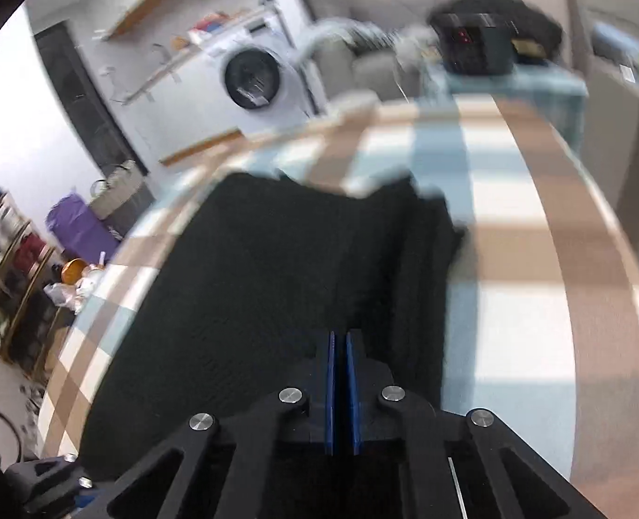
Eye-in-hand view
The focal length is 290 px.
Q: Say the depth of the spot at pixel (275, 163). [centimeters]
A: 42.3
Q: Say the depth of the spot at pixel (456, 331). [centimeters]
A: 16.2
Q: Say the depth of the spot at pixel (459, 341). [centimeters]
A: 15.7
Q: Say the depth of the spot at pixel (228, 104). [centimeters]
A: 209.0
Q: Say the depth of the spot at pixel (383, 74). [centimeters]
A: 141.8
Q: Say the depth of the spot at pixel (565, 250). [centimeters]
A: 16.1
